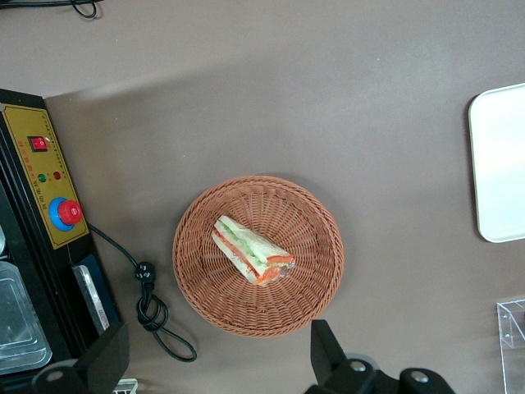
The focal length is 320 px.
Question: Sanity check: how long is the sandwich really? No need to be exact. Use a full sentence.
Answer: The longest measurement of the sandwich is around 147 millimeters.

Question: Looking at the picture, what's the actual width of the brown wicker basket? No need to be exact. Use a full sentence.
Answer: Side to side, the width of the brown wicker basket is about 287 millimeters.

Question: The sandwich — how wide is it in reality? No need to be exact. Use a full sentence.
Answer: Side to side, the width of the sandwich is about 66 millimeters.

